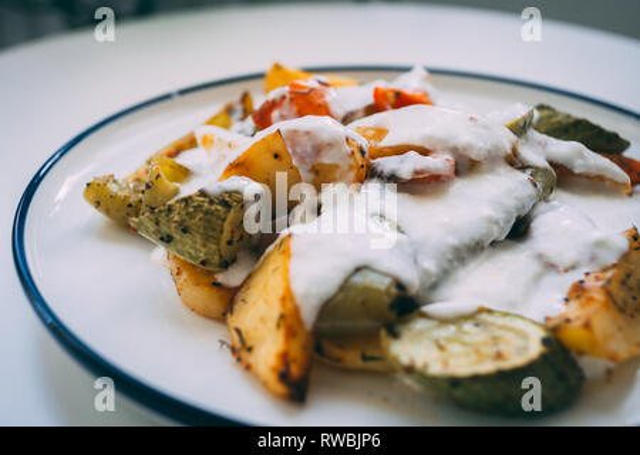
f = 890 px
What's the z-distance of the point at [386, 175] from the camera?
11.0 in

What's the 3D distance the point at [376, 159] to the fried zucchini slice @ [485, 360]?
3.4 in

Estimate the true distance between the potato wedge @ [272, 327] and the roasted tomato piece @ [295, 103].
4.1 in

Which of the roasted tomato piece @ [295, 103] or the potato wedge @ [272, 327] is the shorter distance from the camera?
the potato wedge

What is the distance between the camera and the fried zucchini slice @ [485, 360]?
8.9 in

